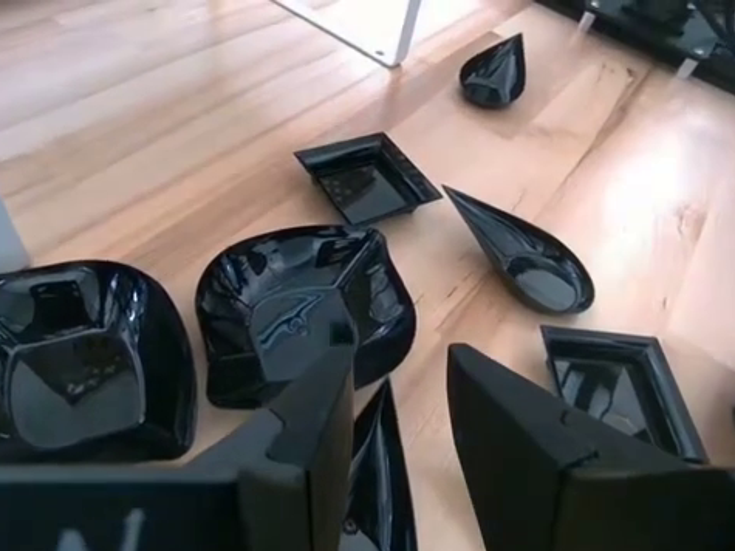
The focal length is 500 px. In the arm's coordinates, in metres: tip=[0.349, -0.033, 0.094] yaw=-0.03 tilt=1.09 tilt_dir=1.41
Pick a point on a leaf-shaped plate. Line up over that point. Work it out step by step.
Leaf-shaped plate: pixel (378, 463)
Where the gripper would land: (320, 514)
Error right in the picture ≈ 0.017 m
Error up in the picture ≈ 0.014 m
Picture right, in the arm's axes = (cos(yaw), sin(yaw)) = (cos(-0.03), sin(-0.03)) = (1.000, -0.030)
Picture up, in the arm's axes = (-sin(yaw), cos(yaw)) = (0.030, 1.000)
Move = error right × picture right + error up × picture up = 0.017 × (1.000, -0.030) + 0.014 × (0.030, 1.000) = (0.017, 0.013) m
Target = tip + move = (0.349, -0.033) + (0.017, 0.013) = (0.366, -0.020) m
Length of the move = √(0.017² + 0.013²) = 0.021 m
Lined up to begin with (within 0.02 m)? 0.021 ≥ 0.02, so no
